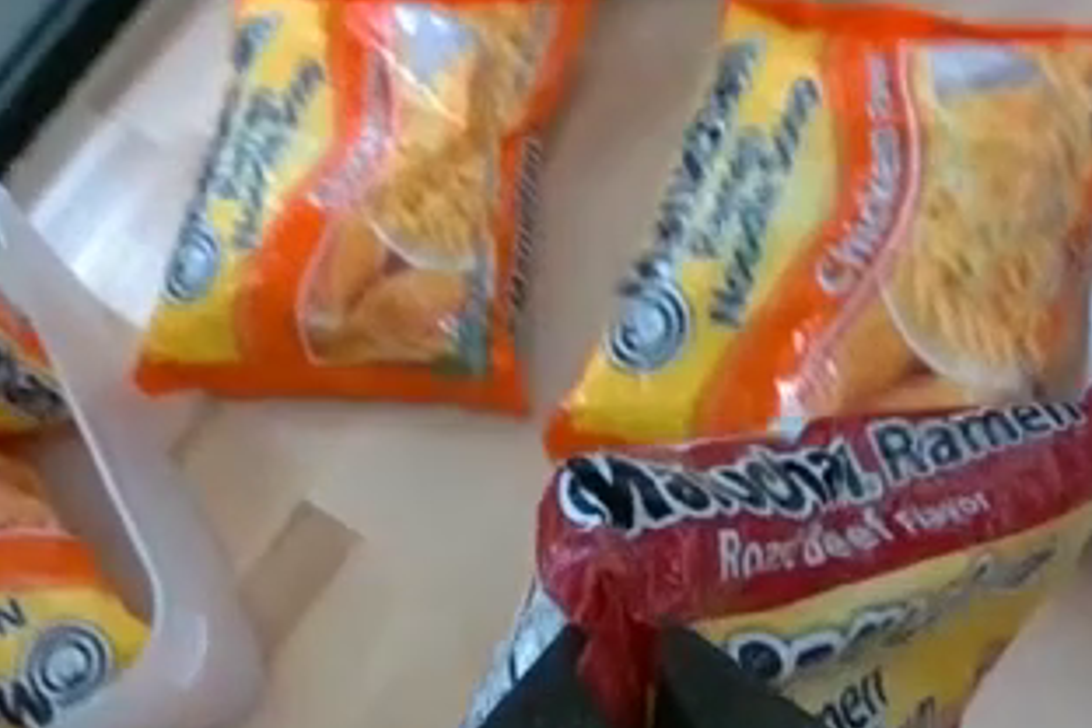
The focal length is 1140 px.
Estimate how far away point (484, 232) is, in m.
0.314
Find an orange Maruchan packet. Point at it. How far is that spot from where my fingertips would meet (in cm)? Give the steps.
Where the fingertips would meet: at (629, 667), depth ≈ 11.0 cm
Orange Maruchan packet: at (348, 267), depth ≈ 30.8 cm
Forward = object depth - fingertip depth = 30.8 - 11.0 = 19.8 cm
Right of the fingertips ≈ -5.8 cm
Down from the fingertips ≈ -7.4 cm
Distance = √(forward² + right² + down²) = √(19.8² + (-5.8)² + (-7.4)²) = 21.9 cm
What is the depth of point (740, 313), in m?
0.274
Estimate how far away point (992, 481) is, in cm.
12.8
